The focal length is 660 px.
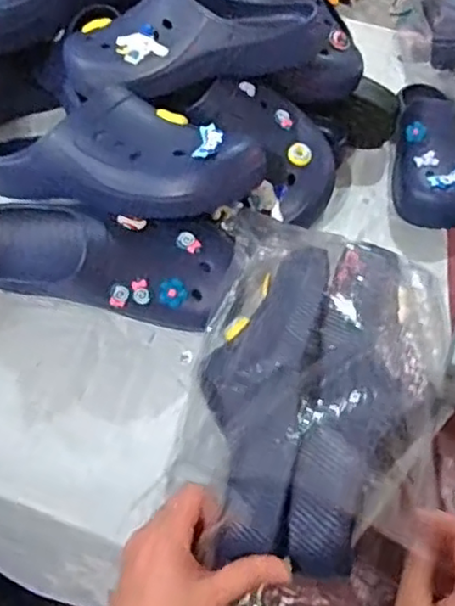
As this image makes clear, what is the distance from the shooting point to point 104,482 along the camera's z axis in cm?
55.9

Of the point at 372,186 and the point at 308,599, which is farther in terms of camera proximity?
the point at 372,186

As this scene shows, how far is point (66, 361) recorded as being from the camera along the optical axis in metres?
0.633

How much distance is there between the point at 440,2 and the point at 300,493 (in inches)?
35.12

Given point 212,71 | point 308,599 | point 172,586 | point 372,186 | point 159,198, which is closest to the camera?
point 172,586

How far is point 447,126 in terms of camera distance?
2.695 ft

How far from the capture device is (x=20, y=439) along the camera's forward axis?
0.575 meters

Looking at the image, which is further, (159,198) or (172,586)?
(159,198)

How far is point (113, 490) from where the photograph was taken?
555 mm

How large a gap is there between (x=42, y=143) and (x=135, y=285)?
0.173 metres

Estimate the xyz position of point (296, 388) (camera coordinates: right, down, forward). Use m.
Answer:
(0.048, 0.059, 0.458)

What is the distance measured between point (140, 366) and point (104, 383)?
3.6 centimetres

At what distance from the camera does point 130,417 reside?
59.3 centimetres

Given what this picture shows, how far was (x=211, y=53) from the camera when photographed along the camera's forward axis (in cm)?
67.9

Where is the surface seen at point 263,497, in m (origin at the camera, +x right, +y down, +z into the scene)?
(0.025, 0.131, 0.451)

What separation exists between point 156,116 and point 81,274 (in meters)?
0.176

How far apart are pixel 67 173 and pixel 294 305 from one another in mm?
267

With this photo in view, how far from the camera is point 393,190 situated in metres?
0.810

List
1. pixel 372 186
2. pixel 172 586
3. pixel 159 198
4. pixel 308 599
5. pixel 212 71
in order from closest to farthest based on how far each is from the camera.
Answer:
pixel 172 586
pixel 308 599
pixel 159 198
pixel 212 71
pixel 372 186

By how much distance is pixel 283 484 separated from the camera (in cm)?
45.0

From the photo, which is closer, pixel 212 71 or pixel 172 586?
pixel 172 586

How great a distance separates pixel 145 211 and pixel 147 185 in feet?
0.081

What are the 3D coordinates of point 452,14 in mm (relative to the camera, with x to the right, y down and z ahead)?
(353, -453, 1005)
